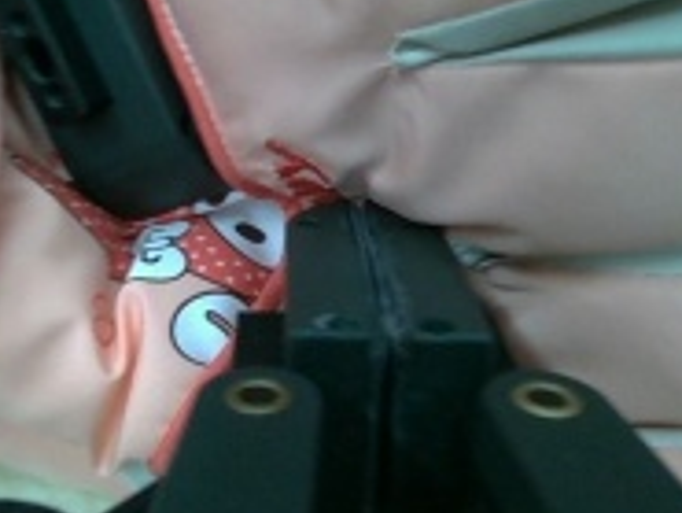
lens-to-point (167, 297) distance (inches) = 4.8
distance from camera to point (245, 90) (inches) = 4.5
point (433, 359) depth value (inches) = 2.9
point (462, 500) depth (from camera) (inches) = 3.1
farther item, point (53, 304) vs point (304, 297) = point (53, 304)
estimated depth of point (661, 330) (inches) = 3.6
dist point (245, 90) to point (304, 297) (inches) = 1.8
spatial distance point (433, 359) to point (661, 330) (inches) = 1.3
